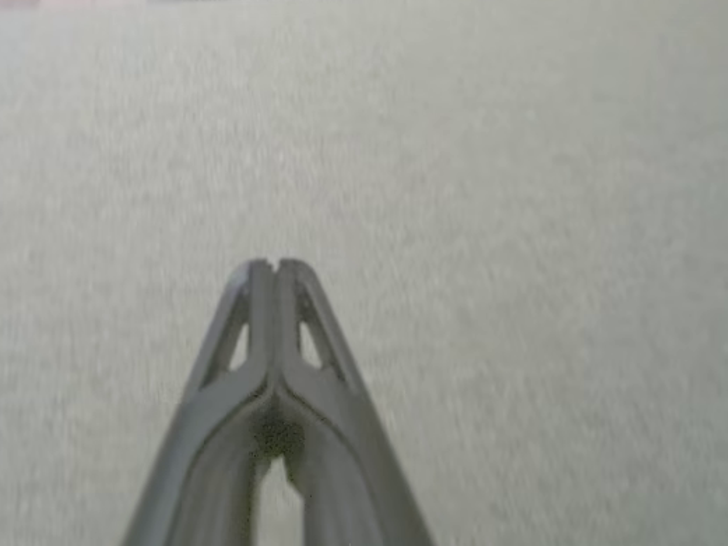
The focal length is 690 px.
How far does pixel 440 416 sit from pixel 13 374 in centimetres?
13.6

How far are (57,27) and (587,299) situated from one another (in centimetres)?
34.2

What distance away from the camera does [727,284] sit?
264mm

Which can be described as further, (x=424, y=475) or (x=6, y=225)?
(x=6, y=225)

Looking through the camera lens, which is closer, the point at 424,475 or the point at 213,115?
the point at 424,475

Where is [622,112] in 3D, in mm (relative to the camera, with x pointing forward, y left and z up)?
(336, -121, 77)

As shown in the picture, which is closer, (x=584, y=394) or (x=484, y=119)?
(x=584, y=394)

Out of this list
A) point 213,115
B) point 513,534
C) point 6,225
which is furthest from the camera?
point 213,115

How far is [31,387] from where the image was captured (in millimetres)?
207

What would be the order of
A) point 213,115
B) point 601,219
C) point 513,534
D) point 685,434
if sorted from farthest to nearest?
point 213,115
point 601,219
point 685,434
point 513,534

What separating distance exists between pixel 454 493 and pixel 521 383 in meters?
0.044

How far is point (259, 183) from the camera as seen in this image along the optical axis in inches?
11.08

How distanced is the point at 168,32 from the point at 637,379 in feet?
1.016

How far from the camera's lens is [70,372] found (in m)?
0.212

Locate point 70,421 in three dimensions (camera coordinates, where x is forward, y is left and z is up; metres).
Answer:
(0.202, 0.089, -0.045)

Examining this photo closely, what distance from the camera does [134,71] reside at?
13.61 inches

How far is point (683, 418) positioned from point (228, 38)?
29.6 centimetres

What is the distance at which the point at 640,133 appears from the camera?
1.064ft

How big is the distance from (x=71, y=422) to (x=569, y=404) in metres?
0.154

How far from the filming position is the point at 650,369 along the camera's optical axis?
23.7 cm

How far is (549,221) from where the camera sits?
0.279 metres

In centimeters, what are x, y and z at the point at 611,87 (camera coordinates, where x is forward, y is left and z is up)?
(35.3, -12.3, 9.4)

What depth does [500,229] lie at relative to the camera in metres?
0.273
